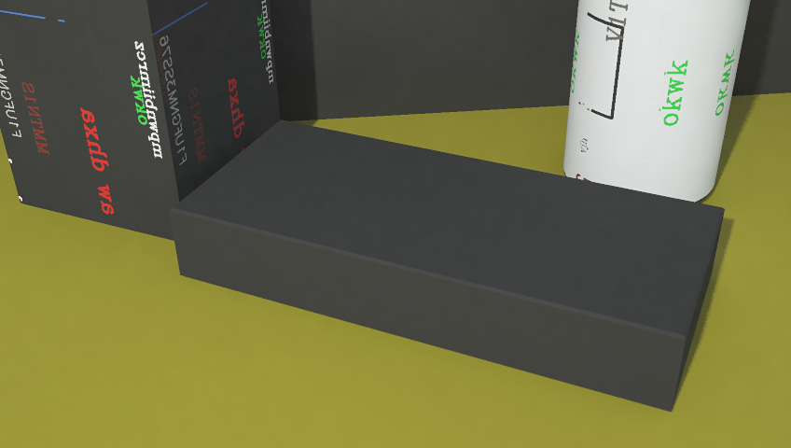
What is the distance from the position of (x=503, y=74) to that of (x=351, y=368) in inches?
6.74

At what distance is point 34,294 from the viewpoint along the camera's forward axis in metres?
0.29

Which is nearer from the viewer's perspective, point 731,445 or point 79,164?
point 731,445

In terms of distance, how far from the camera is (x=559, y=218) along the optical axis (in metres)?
0.27

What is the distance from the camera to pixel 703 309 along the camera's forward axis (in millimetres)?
278

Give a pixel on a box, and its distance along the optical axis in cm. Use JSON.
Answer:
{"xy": [461, 255], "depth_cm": 25.9}

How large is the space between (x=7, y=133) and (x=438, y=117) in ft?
0.54

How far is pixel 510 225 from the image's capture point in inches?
10.68

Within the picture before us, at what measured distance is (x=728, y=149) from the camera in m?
0.36

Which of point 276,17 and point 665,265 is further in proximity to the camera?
point 276,17

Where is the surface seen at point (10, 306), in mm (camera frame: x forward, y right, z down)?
(284, -116, 25)

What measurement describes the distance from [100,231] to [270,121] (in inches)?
2.89

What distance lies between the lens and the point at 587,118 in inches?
12.30

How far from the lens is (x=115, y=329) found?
27.4cm

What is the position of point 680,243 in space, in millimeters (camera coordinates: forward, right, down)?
(262, 80, 5)

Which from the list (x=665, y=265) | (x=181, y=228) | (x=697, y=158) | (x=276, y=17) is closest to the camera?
(x=665, y=265)

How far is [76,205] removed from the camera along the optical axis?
0.32m

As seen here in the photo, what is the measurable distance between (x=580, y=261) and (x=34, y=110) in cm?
18.2
